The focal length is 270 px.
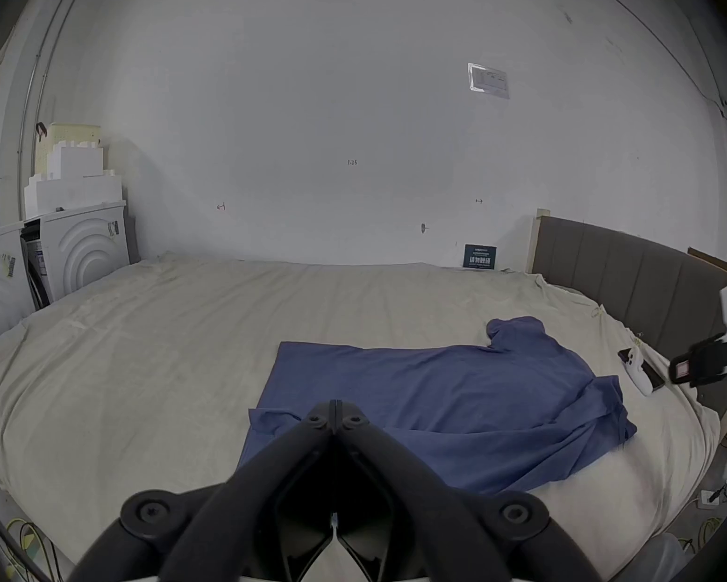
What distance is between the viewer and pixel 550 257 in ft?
3.279

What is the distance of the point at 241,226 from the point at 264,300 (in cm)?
66.0

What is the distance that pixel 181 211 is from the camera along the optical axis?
112.3 centimetres

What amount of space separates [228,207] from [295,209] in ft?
1.130

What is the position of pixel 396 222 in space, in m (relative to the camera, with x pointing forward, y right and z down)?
(1.183, 0.156, -0.310)

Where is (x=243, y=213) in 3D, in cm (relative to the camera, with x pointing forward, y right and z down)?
(114.6, -56.8, -37.2)

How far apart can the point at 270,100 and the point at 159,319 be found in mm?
1059

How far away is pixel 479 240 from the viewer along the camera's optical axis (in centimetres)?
121.5

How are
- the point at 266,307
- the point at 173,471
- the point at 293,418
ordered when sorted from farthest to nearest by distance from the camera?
the point at 266,307 > the point at 293,418 > the point at 173,471

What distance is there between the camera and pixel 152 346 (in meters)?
0.427

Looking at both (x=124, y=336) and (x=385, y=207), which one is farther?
(x=385, y=207)

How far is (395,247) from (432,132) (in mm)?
571

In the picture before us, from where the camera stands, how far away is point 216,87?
2.987 feet

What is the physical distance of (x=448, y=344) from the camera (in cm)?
55.3

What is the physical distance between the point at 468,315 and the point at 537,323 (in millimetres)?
192

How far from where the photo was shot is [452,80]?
3.115 ft

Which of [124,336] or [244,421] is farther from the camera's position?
[124,336]

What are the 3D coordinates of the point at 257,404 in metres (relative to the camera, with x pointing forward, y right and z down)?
(0.349, -0.154, 0.171)

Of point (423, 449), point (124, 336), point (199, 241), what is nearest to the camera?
point (423, 449)

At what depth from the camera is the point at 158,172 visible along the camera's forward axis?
3.410 feet

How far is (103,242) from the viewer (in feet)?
2.787

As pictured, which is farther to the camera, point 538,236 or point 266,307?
point 538,236

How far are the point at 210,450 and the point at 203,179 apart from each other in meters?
1.267
